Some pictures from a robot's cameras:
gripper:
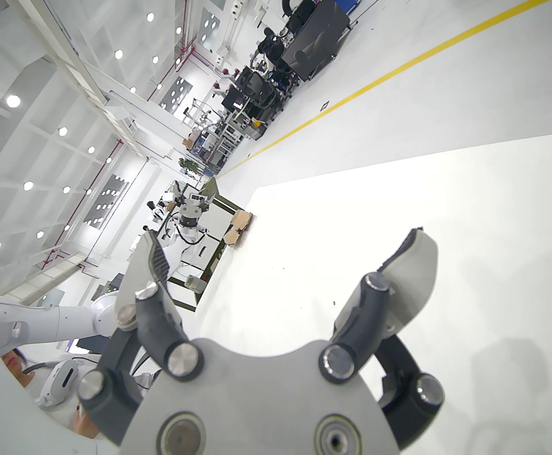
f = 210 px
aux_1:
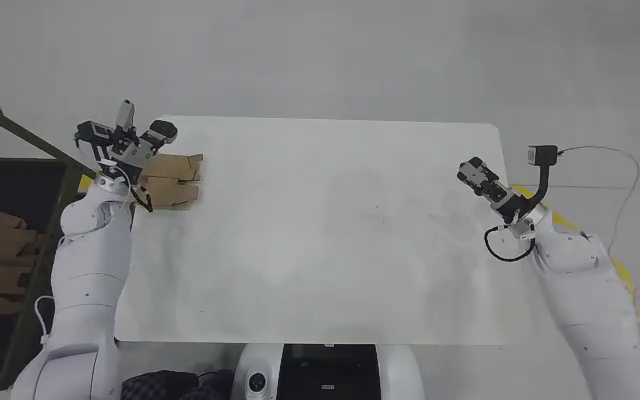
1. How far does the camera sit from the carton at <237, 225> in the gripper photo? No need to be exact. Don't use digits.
Seventy-three centimetres
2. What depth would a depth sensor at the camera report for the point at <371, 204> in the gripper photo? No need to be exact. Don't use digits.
Thirty-six centimetres
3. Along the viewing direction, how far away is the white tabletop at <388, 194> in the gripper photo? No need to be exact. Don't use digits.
Thirty-five centimetres
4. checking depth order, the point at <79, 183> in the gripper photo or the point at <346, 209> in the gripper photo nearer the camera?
The point at <346, 209> in the gripper photo
